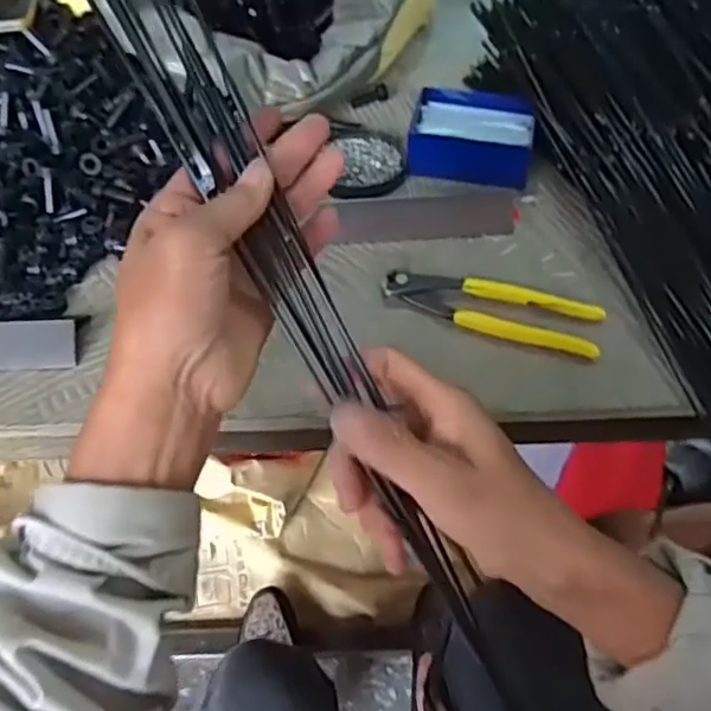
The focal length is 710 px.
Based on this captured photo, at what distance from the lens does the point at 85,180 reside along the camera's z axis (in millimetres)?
617

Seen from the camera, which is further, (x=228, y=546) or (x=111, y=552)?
(x=228, y=546)

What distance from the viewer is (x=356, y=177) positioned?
649 millimetres

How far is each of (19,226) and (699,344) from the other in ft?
1.777

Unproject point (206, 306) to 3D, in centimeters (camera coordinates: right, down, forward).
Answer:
(-5.7, -1.9, 26.9)

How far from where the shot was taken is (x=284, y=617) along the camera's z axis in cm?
103.1

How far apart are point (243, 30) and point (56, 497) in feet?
2.103

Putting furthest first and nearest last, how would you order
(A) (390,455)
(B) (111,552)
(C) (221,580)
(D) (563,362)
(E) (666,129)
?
(C) (221,580), (E) (666,129), (D) (563,362), (A) (390,455), (B) (111,552)

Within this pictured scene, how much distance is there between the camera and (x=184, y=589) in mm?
279

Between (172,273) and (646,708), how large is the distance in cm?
27.4

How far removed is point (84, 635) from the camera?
0.254 m

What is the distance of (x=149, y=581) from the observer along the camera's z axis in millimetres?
261

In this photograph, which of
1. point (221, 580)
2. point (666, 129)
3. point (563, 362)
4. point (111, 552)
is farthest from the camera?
point (221, 580)

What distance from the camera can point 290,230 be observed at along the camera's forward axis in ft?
1.037

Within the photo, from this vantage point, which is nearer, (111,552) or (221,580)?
(111,552)

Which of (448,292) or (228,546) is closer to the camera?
(448,292)

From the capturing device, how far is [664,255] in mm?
548

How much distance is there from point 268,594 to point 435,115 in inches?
27.95

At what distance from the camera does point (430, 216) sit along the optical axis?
0.614 m

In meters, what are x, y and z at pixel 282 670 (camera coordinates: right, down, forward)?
(-0.062, 0.265, 0.609)

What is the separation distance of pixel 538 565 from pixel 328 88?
518mm

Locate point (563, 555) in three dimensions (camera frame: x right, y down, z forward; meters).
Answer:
(0.086, 0.082, 0.295)

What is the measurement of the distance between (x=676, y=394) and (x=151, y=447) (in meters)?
0.377
